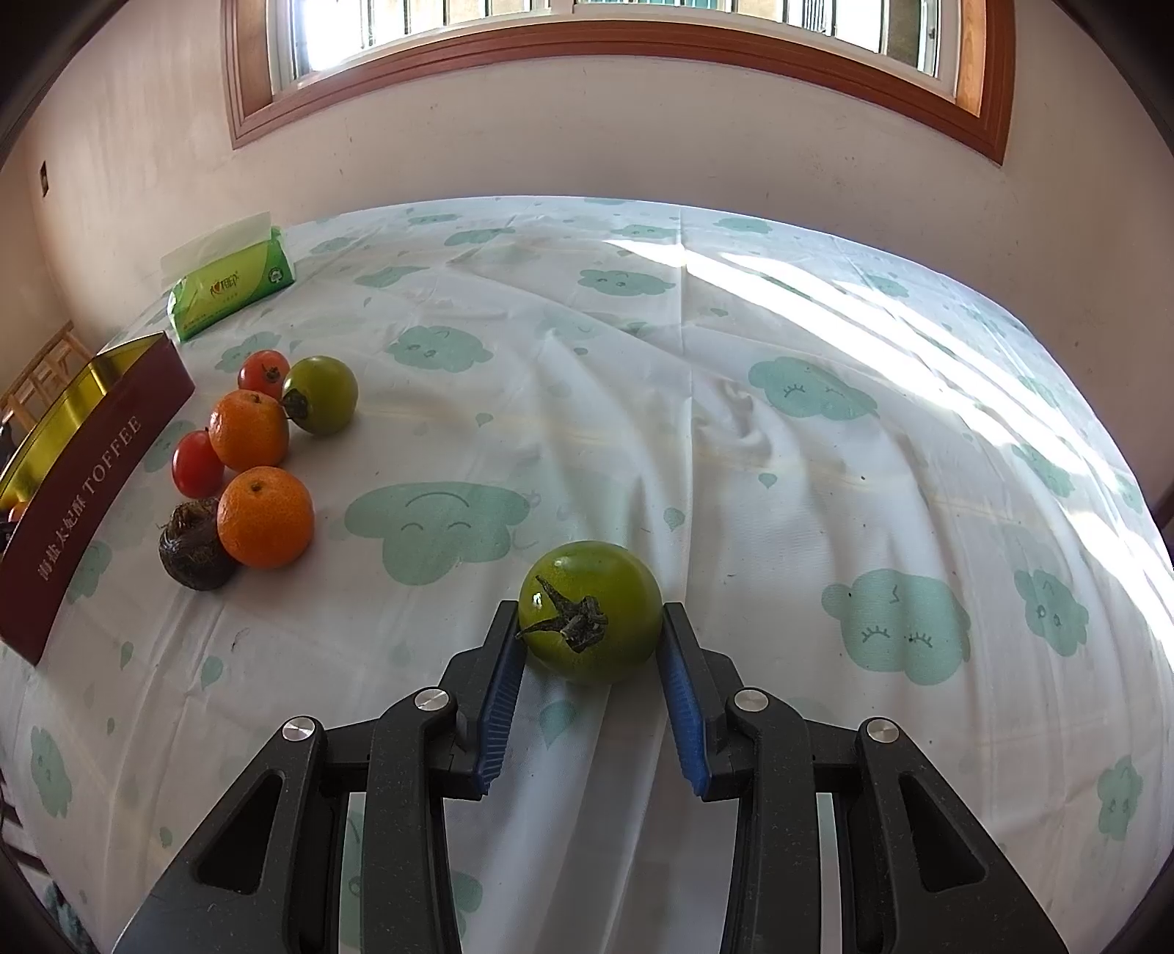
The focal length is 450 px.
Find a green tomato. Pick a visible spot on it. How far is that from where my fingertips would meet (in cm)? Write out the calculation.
Where the fingertips would meet: pixel (593, 622), depth: about 12.9 cm
Green tomato: pixel (588, 601), depth: about 10.1 cm
Ahead = object depth - fingertip depth = 10.1 - 12.9 = -2.8 cm
Right of the fingertips: about -0.1 cm
Down from the fingertips: about -1.3 cm
Straight-line distance = sqrt(ahead^2 + right^2 + down^2) = sqrt((-2.8)^2 + (-0.1)^2 + (-1.3)^2) = 3.1 cm
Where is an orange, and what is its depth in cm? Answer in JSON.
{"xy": [266, 508], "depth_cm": 12.3}
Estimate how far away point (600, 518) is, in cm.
15.3
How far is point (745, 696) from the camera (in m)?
0.076
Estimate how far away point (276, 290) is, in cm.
32.1
